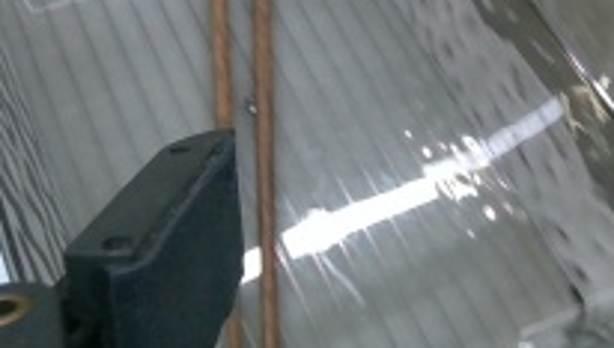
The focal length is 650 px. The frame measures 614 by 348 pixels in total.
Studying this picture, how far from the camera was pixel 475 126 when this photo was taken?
24.7 centimetres

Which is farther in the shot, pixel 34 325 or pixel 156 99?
pixel 156 99

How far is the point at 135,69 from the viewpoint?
25.6cm

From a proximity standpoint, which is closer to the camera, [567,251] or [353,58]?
[567,251]

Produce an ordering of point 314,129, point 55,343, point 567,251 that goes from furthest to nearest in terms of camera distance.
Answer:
point 314,129 > point 567,251 > point 55,343

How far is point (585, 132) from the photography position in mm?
185

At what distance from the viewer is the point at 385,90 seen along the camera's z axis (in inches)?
10.04

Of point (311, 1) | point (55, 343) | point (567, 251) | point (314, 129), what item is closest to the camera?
point (55, 343)

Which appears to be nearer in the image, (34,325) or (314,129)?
(34,325)

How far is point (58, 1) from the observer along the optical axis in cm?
26.6

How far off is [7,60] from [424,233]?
16.4cm

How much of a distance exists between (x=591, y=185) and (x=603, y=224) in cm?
1.5

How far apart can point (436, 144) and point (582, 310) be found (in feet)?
0.266

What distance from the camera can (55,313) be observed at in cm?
6.9

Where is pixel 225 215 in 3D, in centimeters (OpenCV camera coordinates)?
(-1.1, 0.6, 9.5)

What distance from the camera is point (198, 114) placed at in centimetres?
25.0

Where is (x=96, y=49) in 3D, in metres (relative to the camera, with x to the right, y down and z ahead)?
(-0.080, -0.049, 0.259)

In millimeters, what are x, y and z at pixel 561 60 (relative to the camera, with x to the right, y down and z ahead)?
(75, -33, 180)

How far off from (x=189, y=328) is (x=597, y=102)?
13.7cm

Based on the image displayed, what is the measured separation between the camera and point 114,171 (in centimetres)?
24.0

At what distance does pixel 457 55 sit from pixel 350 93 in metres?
0.045

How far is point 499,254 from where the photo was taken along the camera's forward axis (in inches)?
9.14
